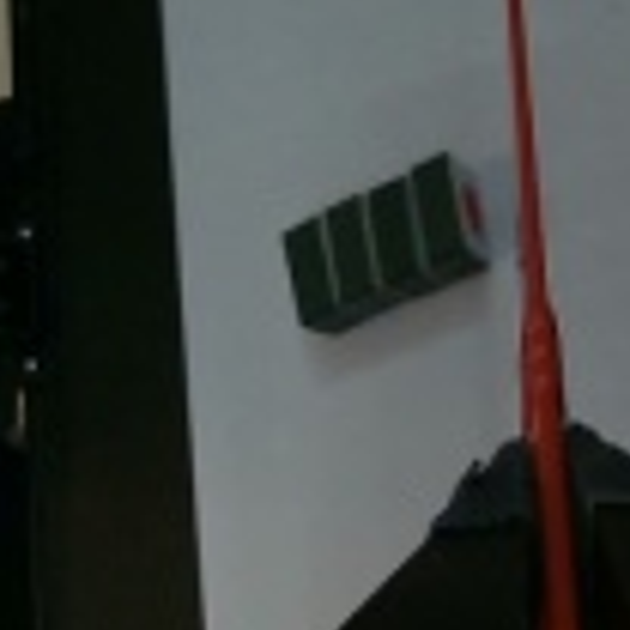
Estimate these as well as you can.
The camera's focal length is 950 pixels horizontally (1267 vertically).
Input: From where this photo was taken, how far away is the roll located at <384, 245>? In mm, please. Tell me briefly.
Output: Roughly 449 mm.
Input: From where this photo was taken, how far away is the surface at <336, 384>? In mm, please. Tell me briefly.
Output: Roughly 493 mm.
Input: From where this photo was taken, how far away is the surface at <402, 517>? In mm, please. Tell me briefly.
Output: Roughly 468 mm.
